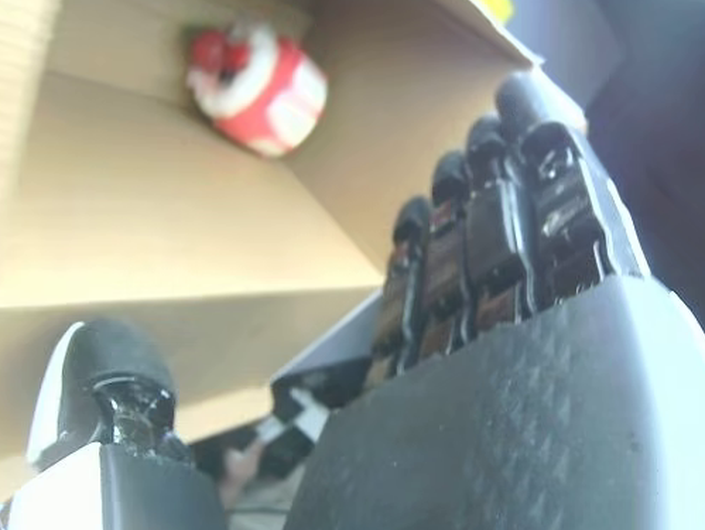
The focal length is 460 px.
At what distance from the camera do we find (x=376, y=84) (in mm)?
285

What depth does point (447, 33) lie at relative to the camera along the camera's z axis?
251 mm

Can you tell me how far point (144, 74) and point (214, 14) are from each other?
0.054m

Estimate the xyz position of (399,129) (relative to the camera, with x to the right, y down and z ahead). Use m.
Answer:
(0.027, -0.079, 0.271)

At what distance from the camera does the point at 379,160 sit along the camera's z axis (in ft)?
0.917

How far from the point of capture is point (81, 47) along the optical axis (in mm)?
272

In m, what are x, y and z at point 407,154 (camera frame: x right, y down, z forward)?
(0.032, -0.063, 0.266)

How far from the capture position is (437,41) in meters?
0.255

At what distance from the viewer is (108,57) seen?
281 millimetres

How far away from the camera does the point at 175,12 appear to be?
28.2 cm

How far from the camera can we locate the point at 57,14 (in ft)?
0.841

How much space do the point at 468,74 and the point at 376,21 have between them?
81mm

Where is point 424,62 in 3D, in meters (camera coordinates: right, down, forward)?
(0.041, -0.113, 0.261)

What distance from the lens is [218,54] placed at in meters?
0.280
